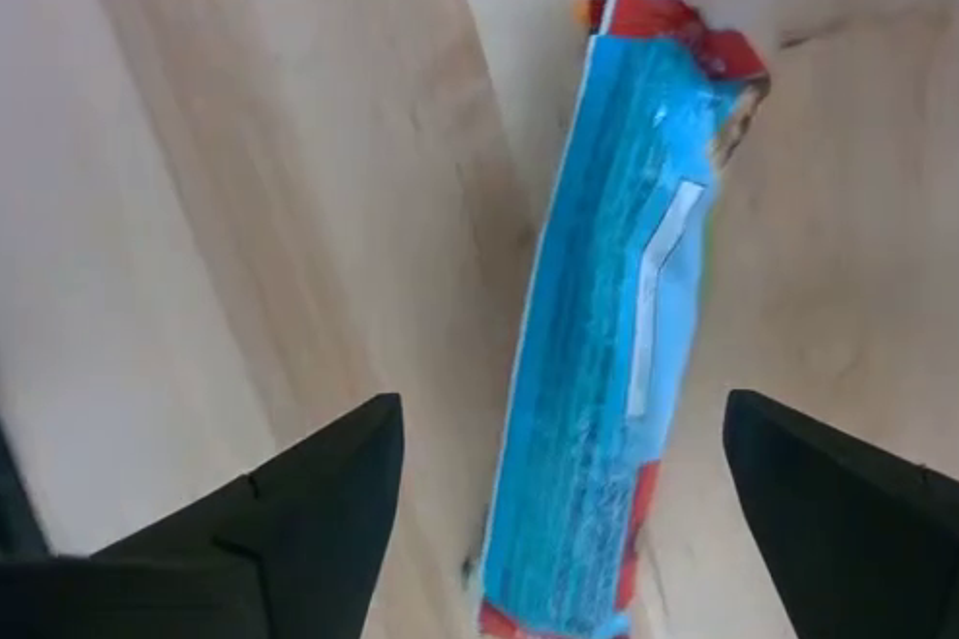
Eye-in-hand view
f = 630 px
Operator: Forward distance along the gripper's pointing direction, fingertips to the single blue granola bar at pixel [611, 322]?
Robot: 1.1 centimeters
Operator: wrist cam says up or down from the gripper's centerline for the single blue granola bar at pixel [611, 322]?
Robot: Up
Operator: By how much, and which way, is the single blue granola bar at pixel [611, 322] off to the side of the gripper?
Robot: Right by 0.6 centimeters
